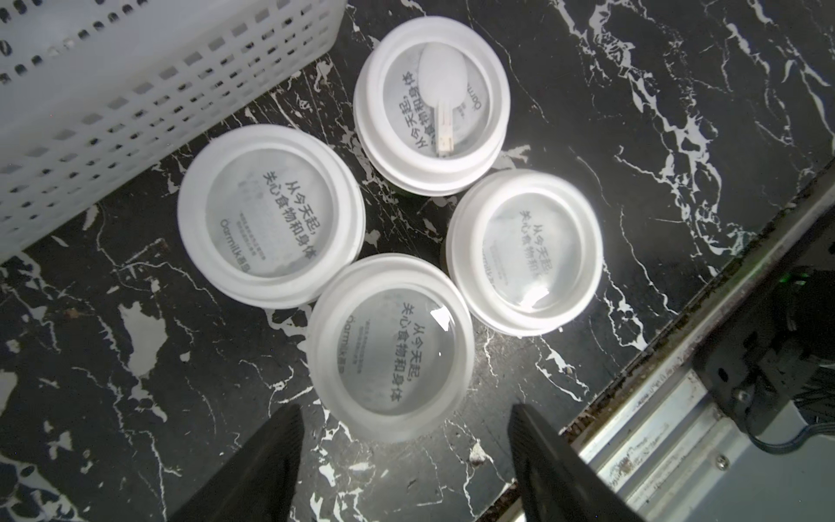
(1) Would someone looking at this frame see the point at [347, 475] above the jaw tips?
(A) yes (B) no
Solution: (B)
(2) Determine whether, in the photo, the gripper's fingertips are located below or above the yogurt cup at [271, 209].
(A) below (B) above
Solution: (A)
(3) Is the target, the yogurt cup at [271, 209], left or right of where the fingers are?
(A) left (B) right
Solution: (A)
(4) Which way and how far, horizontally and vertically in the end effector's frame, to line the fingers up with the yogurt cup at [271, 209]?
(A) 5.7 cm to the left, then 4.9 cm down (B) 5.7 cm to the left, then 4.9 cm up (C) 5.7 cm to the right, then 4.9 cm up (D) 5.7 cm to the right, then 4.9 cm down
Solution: (B)
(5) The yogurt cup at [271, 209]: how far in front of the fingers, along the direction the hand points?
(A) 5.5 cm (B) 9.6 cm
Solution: (A)
